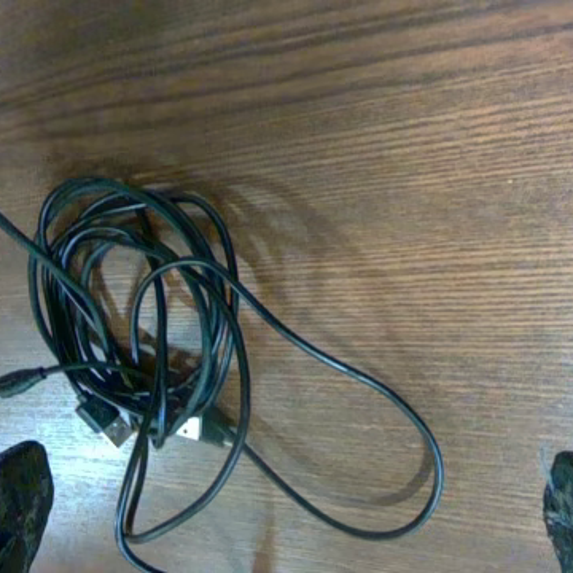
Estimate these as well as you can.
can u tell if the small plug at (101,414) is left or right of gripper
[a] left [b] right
a
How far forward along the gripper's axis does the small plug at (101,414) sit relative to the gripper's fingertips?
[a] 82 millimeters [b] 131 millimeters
b
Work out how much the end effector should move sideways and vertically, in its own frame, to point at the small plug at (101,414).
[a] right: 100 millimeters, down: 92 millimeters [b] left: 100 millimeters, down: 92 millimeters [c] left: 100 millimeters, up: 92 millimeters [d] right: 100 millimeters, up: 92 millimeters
b
